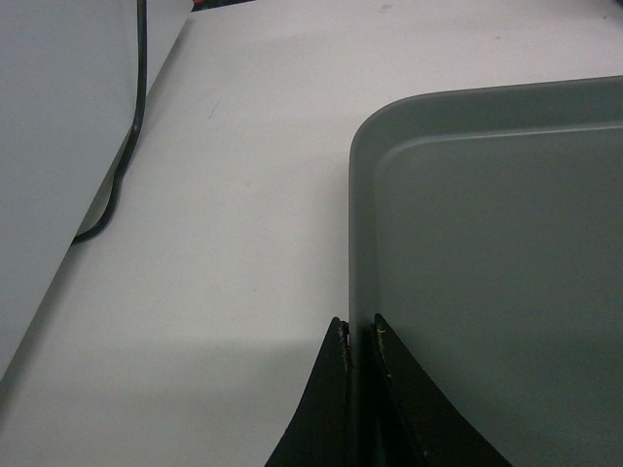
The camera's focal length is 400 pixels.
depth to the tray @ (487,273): 0.116 m.
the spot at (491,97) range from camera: 0.147 m.
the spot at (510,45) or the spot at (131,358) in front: The spot at (131,358).
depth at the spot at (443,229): 0.129 m.
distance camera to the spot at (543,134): 0.151 m.
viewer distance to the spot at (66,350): 0.153 m.
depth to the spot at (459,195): 0.137 m.
